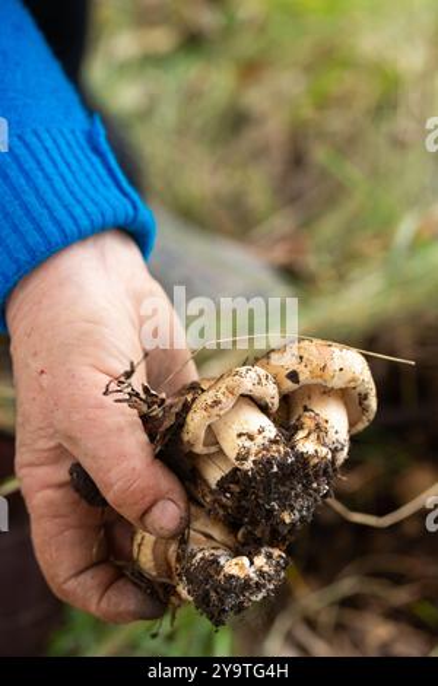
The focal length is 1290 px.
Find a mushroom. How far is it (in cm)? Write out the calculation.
Position in the image: (240, 453)
Edge pixels: (228, 372), (253, 540)
Size in the image = √((253 − 228)² + (540 − 372)²) = 170 px
Actual size ≈ 5.8 cm
Distance from the camera = focal length × actual size ÷ size in the image = 1290 × 5.8 ÷ 170 = 44.0 cm
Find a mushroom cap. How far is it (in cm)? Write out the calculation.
Position in the image: (326, 374)
Edge pixels: (270, 351), (375, 399)
Size in the image = √((375 − 270)² + (399 − 351)²) = 115 px
Actual size ≈ 4.0 cm
Distance from the camera = focal length × actual size ÷ size in the image = 1290 × 4.0 ÷ 115 = 44.9 cm
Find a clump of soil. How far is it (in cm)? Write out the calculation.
Position in the image: (272, 498)
Edge pixels: (213, 515), (335, 476)
Size in the image = √((335 − 213)² + (515 − 476)²) = 128 px
Actual size ≈ 4.3 cm
Distance from the camera = focal length × actual size ÷ size in the image = 1290 × 4.3 ÷ 128 = 43.3 cm
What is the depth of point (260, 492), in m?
0.431
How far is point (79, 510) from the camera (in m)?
0.479
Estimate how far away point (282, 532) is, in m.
0.436
